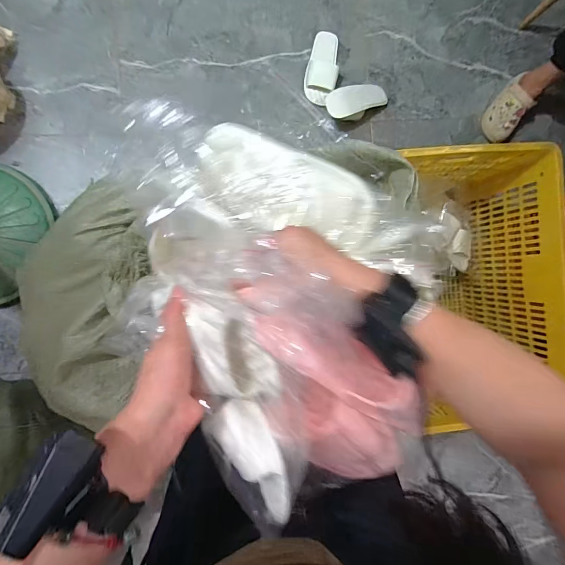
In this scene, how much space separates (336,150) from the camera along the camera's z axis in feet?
2.128

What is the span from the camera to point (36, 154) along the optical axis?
108.6cm

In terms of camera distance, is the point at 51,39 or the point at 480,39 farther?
the point at 480,39

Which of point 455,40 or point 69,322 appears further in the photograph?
point 455,40

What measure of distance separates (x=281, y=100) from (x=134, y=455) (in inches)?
45.65

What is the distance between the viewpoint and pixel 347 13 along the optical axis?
1.176 meters

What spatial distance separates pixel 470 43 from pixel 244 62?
2.667ft

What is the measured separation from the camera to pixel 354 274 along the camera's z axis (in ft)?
1.012

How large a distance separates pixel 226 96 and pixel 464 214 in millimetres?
869

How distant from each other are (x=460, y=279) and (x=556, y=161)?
467 millimetres

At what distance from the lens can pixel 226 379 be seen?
316 millimetres

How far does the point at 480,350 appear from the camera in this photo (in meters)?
0.287

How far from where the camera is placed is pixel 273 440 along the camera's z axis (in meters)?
0.333

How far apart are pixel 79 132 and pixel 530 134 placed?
61.90 inches

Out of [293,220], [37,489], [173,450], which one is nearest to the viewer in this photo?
[37,489]

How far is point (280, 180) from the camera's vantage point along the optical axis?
43.1 centimetres

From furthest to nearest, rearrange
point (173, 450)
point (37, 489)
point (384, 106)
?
point (384, 106) > point (173, 450) > point (37, 489)

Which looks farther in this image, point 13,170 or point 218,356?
point 13,170

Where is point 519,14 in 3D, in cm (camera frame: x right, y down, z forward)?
(84.8, -95.9, 124.6)

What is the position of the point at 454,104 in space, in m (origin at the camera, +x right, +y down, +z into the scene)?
(0.607, -0.629, 1.230)

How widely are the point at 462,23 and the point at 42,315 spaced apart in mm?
1581

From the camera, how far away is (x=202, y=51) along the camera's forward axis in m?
1.122

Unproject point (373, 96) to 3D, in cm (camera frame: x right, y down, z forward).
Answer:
(30.6, -62.3, 116.7)
